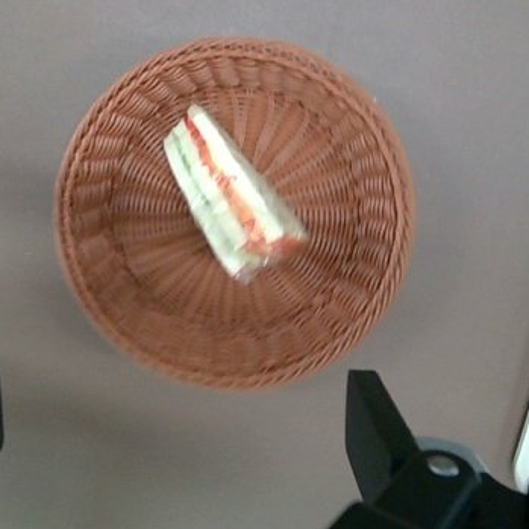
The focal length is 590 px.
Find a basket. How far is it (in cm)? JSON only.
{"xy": [149, 281], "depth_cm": 53.2}
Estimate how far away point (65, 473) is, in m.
0.574
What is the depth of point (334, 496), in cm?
57.3
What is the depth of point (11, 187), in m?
0.535
